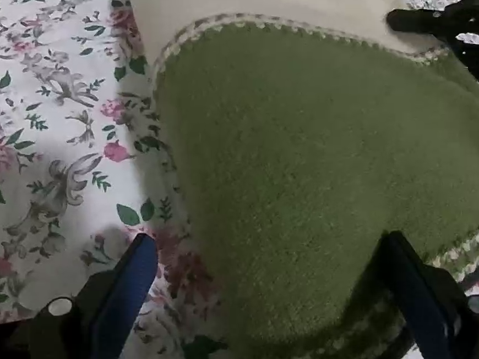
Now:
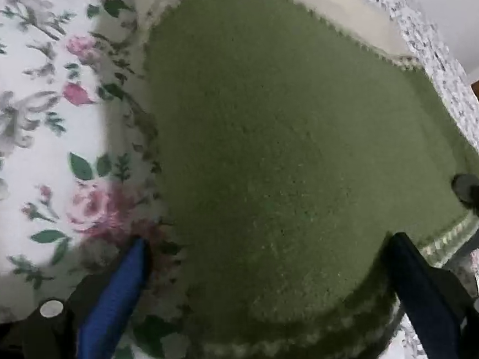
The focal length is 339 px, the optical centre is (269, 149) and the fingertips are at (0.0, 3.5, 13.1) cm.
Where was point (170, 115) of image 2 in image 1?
[184, 157]
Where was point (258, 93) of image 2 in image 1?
[261, 125]
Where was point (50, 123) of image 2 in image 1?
[96, 181]
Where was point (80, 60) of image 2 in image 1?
[115, 120]
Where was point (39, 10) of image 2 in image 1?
[72, 83]
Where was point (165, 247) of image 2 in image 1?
[206, 275]
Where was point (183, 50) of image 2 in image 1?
[188, 97]
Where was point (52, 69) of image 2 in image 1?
[91, 134]
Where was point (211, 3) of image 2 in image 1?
[210, 47]
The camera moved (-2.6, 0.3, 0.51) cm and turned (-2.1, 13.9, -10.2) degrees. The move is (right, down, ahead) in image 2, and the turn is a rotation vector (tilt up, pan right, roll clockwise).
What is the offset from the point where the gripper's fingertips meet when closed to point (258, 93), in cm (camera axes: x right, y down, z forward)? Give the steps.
Match in image 1: (261, 125)
Lens distortion: small
Without the rotation = (261, 125) rotated by (2.1, -13.9, 10.2) degrees = (183, 103)
Parallax in x = 183 - 258 = -75 px
Pixels from centre = 183 - 269 = -86 px
Depth = (focal length × move right - pixels from centre × move ahead) / parallax = (339 × (-2.6) - (-86) × 0.51) / (-75) = (-881.4 - (-43.86)) / (-75) = -837.54 / (-75) = 11.2 cm
Right of the camera = (x - centre x) × depth / focal length = (258 - 269) × 11.2 / 339 = -0.4 cm
Down from the camera = (y - centre y) × depth / focal length = (93 - 149) × 11.2 / 339 = -1.9 cm
Offset = (right, down, depth) - fingertips = (-0.4, -1.9, 11.2) - (0.0, 3.5, 13.1) = (-0.4, -5.4, -1.9) cm
If I closed now, would that point be between the fingertips? no
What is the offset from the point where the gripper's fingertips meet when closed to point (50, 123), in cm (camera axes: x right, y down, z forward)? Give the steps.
Match in image 1: (96, 181)
Lens distortion: too large to triangulate
Depth by eye ≈ 11.3 cm
Right of the camera ≈ -8.7 cm
Down from the camera ≈ -1.0 cm
Offset = (right, down, depth) - fingertips = (-8.7, -1.0, 11.3) - (0.0, 3.5, 13.1) = (-8.7, -4.5, -1.8) cm
If I closed now, would that point be between the fingertips? no
